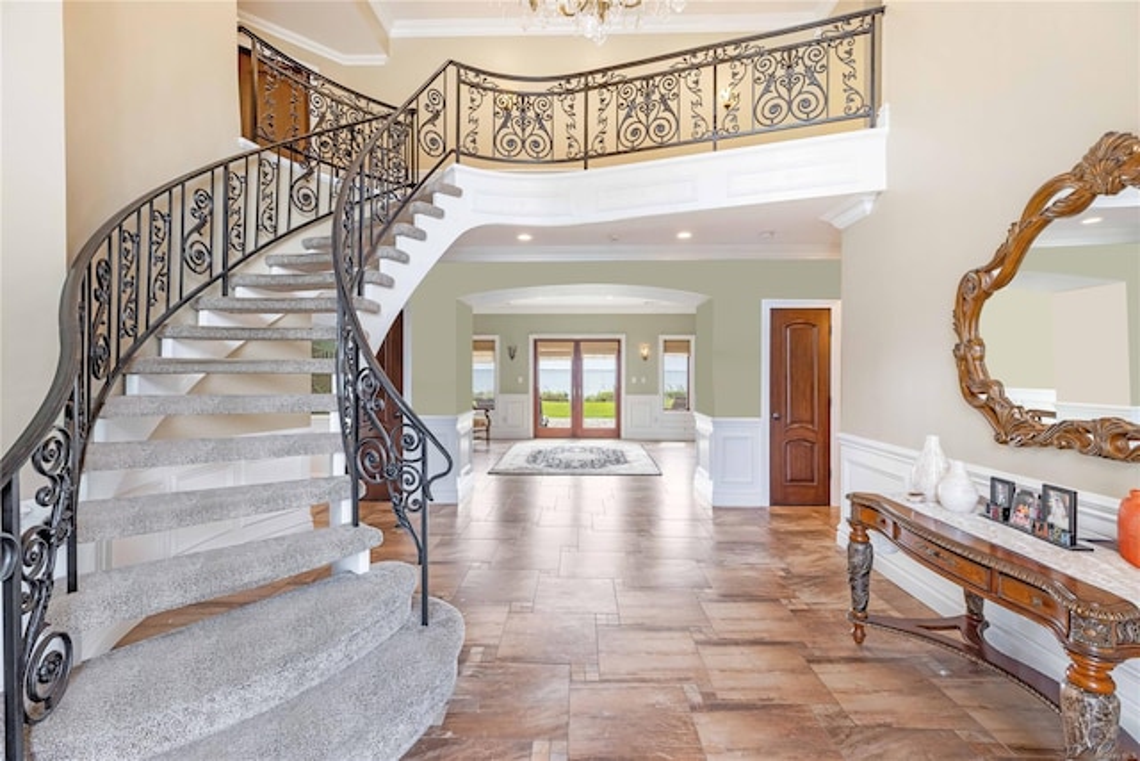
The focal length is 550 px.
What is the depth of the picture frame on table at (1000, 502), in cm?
254.1
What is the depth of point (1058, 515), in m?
2.213
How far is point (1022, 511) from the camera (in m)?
2.410
